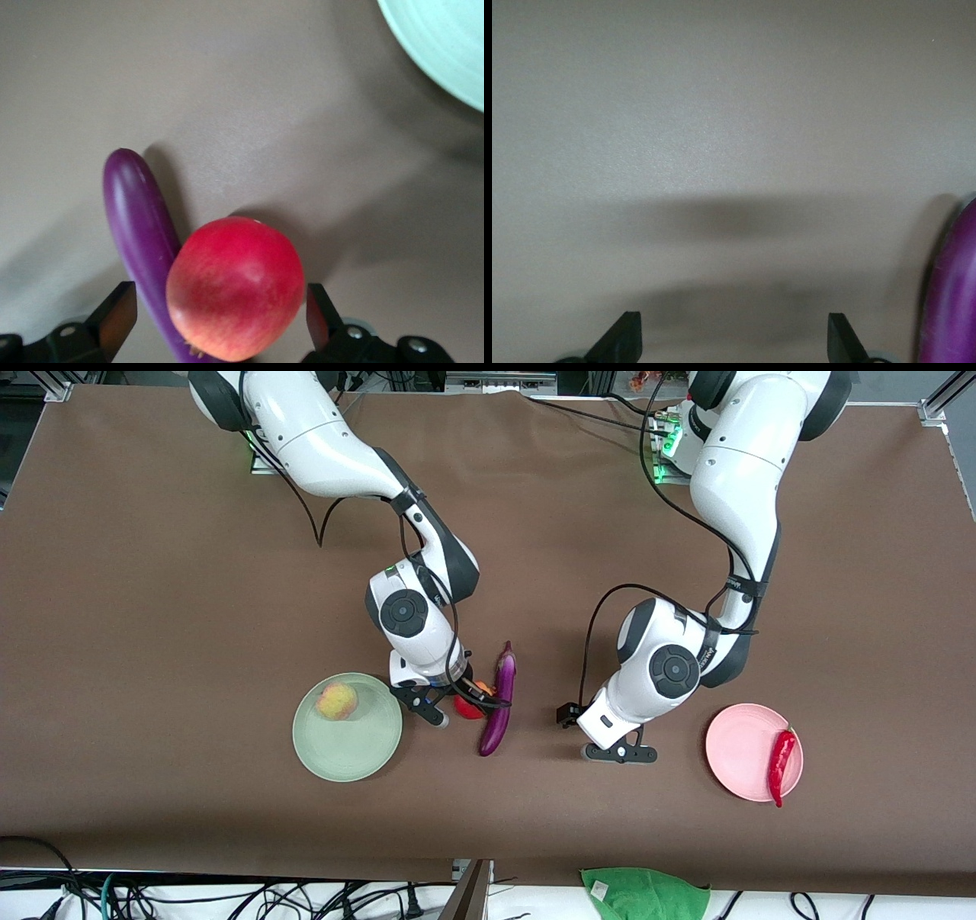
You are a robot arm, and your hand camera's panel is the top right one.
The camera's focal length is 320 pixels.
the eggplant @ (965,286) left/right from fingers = right: 6.1 inches
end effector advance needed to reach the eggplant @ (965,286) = 2.0 inches
